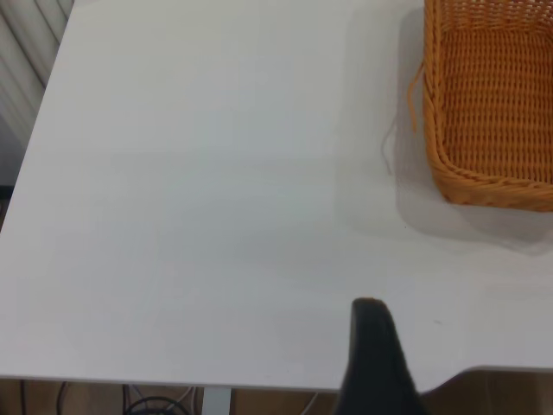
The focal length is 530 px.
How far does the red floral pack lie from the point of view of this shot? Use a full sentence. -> I can't find the red floral pack in this picture.
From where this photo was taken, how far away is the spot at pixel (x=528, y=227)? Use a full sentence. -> Measured from the camera, the spot at pixel (x=528, y=227) is 519mm away.
